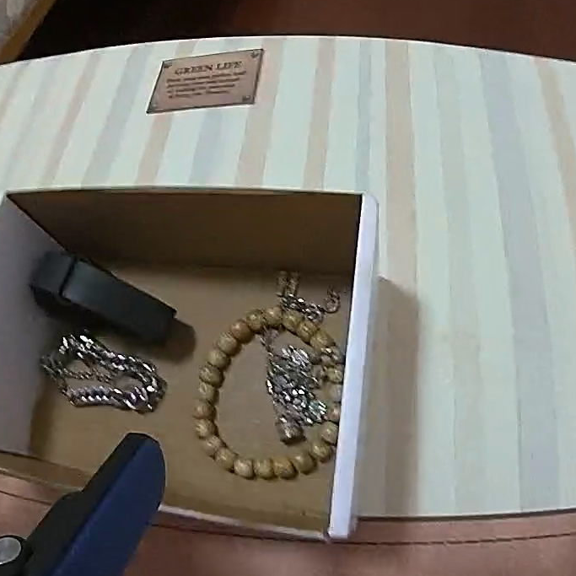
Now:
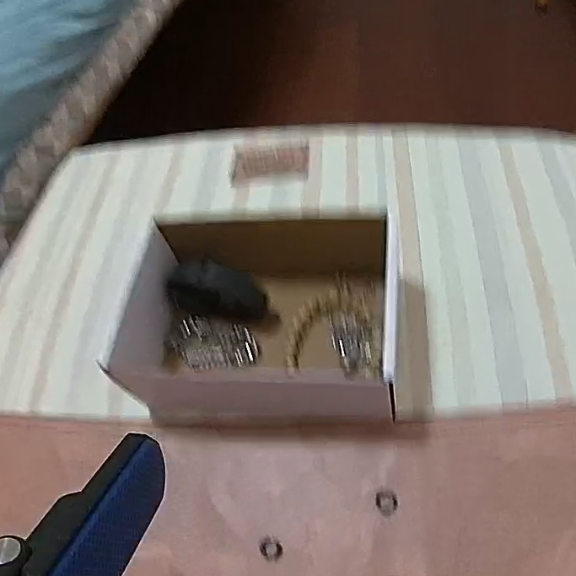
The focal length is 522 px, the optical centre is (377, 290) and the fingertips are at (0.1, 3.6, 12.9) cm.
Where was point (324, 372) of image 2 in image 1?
[252, 440]
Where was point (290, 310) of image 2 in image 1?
[209, 328]
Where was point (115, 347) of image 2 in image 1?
out of view
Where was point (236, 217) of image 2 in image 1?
[141, 181]
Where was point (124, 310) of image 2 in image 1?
out of view
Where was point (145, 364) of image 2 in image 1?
[5, 409]
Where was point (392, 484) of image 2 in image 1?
out of view
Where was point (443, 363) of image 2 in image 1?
[438, 433]
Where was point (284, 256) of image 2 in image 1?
[207, 242]
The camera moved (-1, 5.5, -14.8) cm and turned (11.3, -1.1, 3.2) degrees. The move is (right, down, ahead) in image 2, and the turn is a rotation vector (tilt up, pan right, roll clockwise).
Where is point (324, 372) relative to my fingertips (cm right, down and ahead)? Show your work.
In image 1: (252, 440)
Lens distortion: small
Corrected for the turn = (252, 440) rotated by (-11.3, 1.1, -3.2) degrees = (265, 566)
Shift in y = 566 - 372 = 194 px
Pixels from centre = 566 - 290 = 276 px
Depth = (focal length × move down - pixels from centre × move ahead) / shift = (522 × 5.5 - 276 × (-14.8)) / 194 = (2871 - (-4084.8)) / 194 = 6955.8 / 194 = 35.9 cm
Right of the camera = (x - centre x) × depth / focal length = (324 - 377) × 35.9 / 522 = -3.6 cm
Down from the camera = (y - centre y) × depth / focal length = (372 - 290) × 35.9 / 522 = 5.6 cm
From the fingertips = (right, down, depth) - fingertips = (-3.6, 5.6, 35.9) - (0.1, 3.6, 12.9) = (-3.7, 2.0, 23.0) cm
Is that point where the fingertips would close? no
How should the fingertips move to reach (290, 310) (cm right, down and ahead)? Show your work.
In image 1: (209, 328)
Lens distortion: small
Corrected for the turn = (209, 328) rotated by (-11.3, 1.1, -3.2) degrees = (219, 443)
Shift in y = 443 - 310 = 133 px
Pixels from centre = 443 - 290 = 153 px
Depth = (focal length × move down - pixels from centre × move ahead) / shift = (522 × 5.5 - 153 × (-14.8)) / 133 = (2871 - (-2264.4)) / 133 = 5135.4 / 133 = 38.6 cm
Right of the camera = (x - centre x) × depth / focal length = (290 - 377) × 38.6 / 522 = -6.4 cm
Down from the camera = (y - centre y) × depth / focal length = (310 - 290) × 38.6 / 522 = 1.5 cm
From the fingertips = (right, down, depth) - fingertips = (-6.4, 1.5, 38.6) - (0.1, 3.6, 12.9) = (-6.5, -2.1, 25.7) cm
Is that point where the fingertips would close? no
